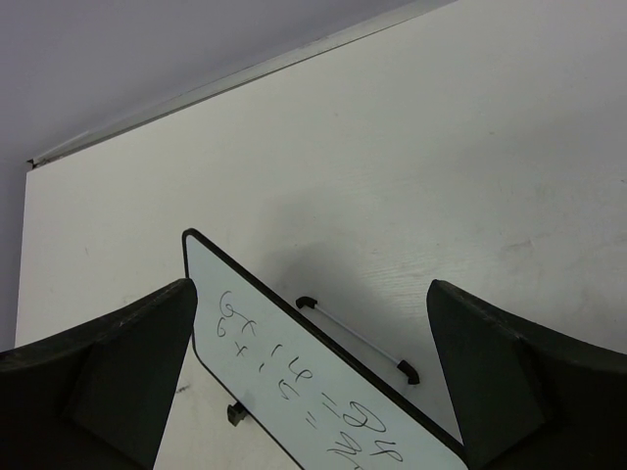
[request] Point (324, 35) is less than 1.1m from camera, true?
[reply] yes
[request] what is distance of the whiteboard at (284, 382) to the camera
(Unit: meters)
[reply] 0.342m
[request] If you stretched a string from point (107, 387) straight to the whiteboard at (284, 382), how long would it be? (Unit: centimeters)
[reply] 27.4cm
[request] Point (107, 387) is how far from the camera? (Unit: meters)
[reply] 0.087m
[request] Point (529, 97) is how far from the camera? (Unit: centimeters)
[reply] 37.6cm
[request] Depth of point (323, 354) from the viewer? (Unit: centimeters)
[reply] 28.1cm
